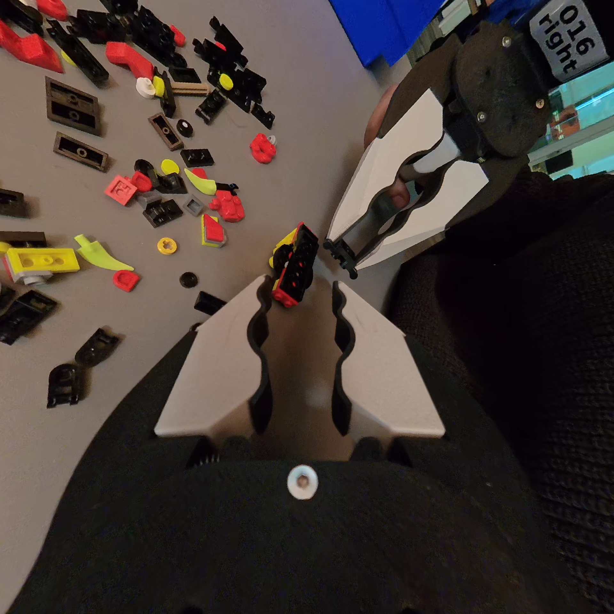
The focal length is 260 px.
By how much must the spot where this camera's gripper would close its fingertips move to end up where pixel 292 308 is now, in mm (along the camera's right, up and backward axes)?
(-10, -15, -20)

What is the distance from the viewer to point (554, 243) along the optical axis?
0.706 feet

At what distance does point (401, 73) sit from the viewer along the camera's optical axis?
0.422 metres

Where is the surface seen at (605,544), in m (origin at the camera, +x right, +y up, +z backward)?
(0.132, -0.105, -0.114)

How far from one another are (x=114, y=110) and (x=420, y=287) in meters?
0.265

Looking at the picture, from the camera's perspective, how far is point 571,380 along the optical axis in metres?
0.152

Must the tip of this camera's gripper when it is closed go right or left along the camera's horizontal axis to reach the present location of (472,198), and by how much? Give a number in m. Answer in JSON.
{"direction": "right", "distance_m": 0.104}

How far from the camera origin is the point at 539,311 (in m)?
0.190

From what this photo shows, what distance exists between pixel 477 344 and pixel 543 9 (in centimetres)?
20.2

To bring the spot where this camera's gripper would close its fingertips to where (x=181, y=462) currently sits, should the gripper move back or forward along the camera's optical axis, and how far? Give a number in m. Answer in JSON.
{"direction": "back", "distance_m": 0.096}

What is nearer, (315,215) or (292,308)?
(292,308)

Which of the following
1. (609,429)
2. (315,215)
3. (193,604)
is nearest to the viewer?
(193,604)

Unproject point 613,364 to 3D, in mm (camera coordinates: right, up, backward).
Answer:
(167, -31, -140)

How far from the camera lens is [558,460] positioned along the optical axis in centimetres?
13.9

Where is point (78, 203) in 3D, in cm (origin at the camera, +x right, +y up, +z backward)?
(-9.2, 4.2, -10.3)

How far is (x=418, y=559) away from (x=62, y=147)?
168 millimetres

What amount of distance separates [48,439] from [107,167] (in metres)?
0.109

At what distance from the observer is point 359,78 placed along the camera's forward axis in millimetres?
306

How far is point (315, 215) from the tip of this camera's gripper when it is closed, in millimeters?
81

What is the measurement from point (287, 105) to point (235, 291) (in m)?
0.164

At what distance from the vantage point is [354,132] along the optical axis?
276 mm

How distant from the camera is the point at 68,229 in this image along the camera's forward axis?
0.327 ft

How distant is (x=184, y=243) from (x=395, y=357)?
0.370 ft

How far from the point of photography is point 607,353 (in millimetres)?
145

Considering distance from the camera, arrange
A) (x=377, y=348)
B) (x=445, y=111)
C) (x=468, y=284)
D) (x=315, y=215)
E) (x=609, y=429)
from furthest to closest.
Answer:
1. (x=468, y=284)
2. (x=315, y=215)
3. (x=445, y=111)
4. (x=609, y=429)
5. (x=377, y=348)

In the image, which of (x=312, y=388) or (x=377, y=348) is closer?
(x=377, y=348)
